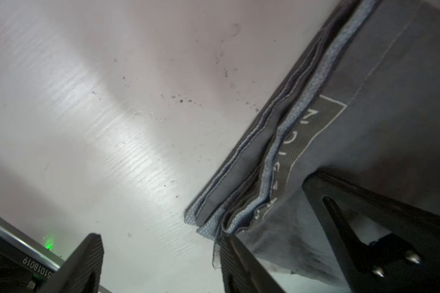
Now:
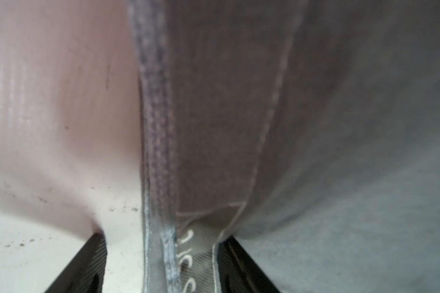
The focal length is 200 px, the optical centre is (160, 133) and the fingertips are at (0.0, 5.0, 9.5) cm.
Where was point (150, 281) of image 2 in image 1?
[221, 177]
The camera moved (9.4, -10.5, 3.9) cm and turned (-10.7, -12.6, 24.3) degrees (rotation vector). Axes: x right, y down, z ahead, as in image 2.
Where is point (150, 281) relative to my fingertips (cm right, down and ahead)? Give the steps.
Same point in image 1: (221, 177)
Lens distortion: small
Corrected for the turn = (221, 177) rotated by (10.7, 12.6, -24.3) degrees = (278, 101)
Shift in y = 101 − 281 = -180 px
Pixels from centre = 101 − 133 = -32 px
Depth = (focal length × move down − pixels from centre × move ahead) / shift = (200 × (-10.5) − (-32) × 3.9) / (-180) = (-2100 − (-124.8)) / (-180) = -1975.2 / (-180) = 11.0 cm
Right of the camera ≈ -0.5 cm
Down from the camera ≈ 7.7 cm
Offset = (right, down, depth) − fingertips = (-0.5, 7.7, 11.0) − (0.0, 5.0, 9.5) = (-0.5, 2.7, 1.5) cm
Would the fingertips close on that exact spot? no
